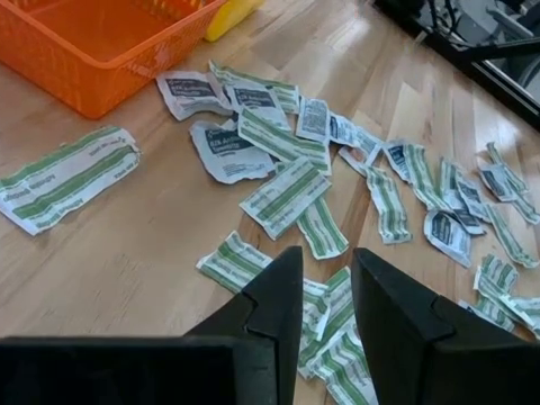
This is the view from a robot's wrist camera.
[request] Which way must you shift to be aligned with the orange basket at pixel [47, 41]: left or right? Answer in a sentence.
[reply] I'd say left.
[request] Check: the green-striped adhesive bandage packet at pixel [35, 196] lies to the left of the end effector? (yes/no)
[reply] yes
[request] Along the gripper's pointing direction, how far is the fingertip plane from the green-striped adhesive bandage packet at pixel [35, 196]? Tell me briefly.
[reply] 3.3in in the pointing direction.
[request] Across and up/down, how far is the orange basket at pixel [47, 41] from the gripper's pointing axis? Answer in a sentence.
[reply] The gripper should go 5.3in left and 2.8in up.
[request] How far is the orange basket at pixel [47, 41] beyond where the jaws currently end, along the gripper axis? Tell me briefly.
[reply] 4.1in or so.
